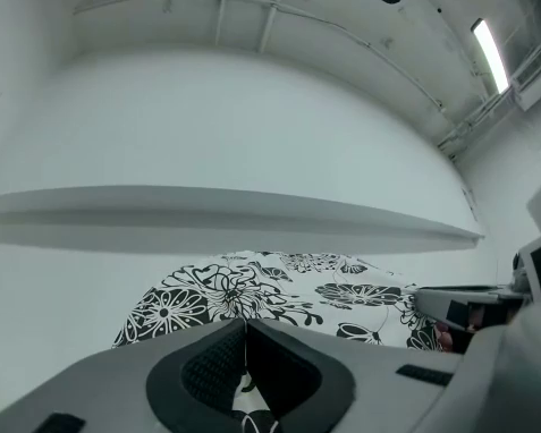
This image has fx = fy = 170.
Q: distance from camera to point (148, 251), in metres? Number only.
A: 0.334
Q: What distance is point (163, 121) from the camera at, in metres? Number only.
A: 0.325
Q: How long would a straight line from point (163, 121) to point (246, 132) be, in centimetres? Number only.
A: 19.7
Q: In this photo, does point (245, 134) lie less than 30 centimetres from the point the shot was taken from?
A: No
